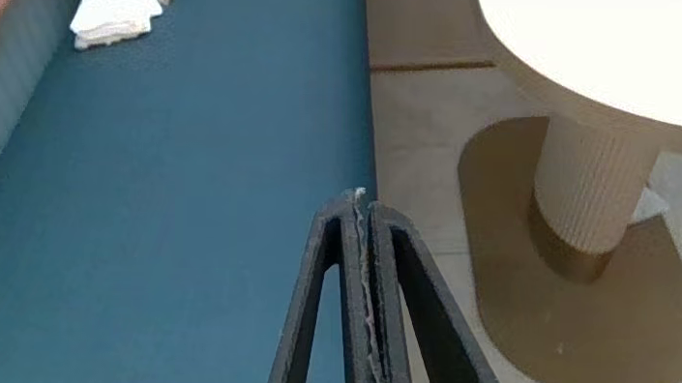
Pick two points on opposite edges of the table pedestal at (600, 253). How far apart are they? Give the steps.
True span ≈ 41.5 cm
Edges: (476, 284), (671, 236)
Apparent span = √((671 - 476)² + (284 - 236)²) = 201 px
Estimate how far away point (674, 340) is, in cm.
110.6
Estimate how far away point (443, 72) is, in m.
1.680
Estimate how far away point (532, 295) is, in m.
1.187
